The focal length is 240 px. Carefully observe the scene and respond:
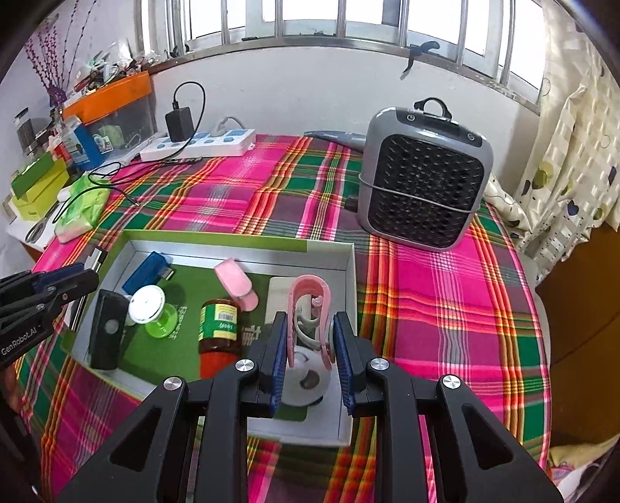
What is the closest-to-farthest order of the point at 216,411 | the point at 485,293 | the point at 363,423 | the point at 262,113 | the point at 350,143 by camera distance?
the point at 216,411, the point at 363,423, the point at 485,293, the point at 350,143, the point at 262,113

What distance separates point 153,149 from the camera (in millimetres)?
374

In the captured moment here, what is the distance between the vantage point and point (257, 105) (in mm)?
492

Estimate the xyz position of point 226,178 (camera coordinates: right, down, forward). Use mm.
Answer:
(-119, -117, 316)

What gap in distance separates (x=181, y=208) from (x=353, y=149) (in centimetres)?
29.8

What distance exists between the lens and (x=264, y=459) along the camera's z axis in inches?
4.44

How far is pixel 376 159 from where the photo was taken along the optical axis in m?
0.181

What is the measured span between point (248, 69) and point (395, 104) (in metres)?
0.359

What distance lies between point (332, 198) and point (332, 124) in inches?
13.10

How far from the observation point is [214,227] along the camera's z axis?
25.1cm

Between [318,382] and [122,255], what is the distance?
9.19 inches

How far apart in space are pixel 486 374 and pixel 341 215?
219mm

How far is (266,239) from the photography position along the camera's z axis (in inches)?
7.57

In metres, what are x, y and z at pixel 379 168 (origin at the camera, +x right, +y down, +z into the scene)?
(0.059, -0.077, 0.184)

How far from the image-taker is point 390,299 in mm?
194

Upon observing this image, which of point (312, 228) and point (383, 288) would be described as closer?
point (383, 288)

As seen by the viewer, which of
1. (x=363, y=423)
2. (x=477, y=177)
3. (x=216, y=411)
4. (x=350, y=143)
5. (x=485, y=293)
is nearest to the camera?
(x=216, y=411)

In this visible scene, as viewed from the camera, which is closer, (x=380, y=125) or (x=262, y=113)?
(x=380, y=125)

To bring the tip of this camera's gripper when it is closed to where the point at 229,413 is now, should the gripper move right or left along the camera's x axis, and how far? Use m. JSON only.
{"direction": "left", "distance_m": 0.023}

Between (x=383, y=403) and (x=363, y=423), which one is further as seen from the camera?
(x=363, y=423)

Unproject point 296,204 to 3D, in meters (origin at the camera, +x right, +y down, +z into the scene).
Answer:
(-0.014, -0.064, 0.268)

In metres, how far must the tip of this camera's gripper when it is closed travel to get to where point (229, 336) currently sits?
0.055

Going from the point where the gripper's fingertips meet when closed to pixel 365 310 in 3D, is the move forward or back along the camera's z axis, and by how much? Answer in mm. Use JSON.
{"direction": "forward", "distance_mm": 57}

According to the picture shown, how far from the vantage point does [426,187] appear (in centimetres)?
17.7

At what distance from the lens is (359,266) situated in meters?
0.217

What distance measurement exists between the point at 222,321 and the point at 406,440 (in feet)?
0.429

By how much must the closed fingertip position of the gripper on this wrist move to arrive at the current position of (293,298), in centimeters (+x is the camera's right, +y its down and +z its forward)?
(-0.9, -1.7, -1.0)
